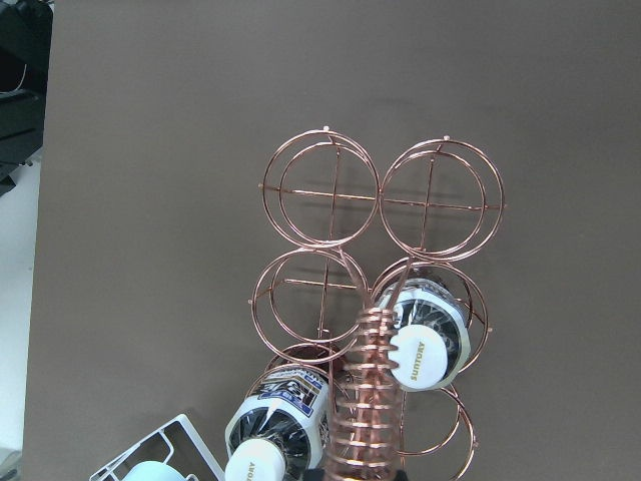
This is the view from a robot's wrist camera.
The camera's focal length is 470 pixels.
Depth-wise, which is further back, the point at (60, 454) or the point at (550, 17)? The more distant is the point at (60, 454).
For this image, determine the depth of the point at (269, 51). (in mm) Roughly is fine. About 468 mm.
What is the Euclidean distance between the point at (269, 51) and the point at (339, 310) (mm)? Roughly is fine. Close to 269 mm.
